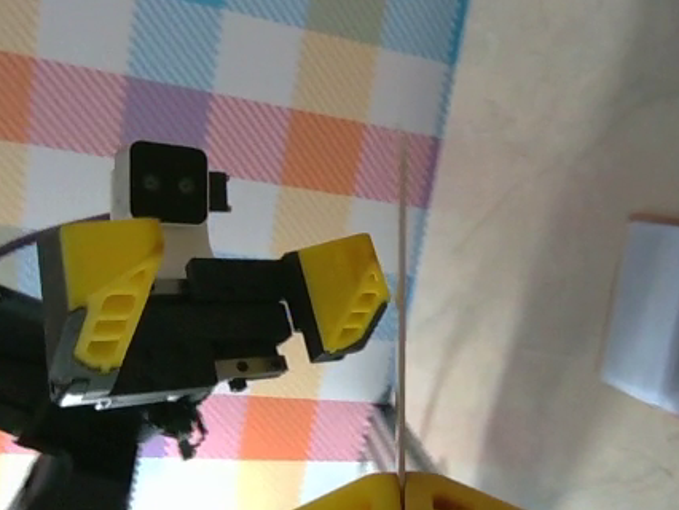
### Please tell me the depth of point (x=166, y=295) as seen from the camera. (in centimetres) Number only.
30.5

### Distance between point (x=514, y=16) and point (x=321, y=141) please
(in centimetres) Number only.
26.5

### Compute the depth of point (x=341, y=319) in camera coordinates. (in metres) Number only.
0.302

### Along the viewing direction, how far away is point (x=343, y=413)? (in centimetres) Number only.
81.6

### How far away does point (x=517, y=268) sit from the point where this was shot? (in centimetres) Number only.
49.9

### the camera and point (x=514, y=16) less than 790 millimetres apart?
yes

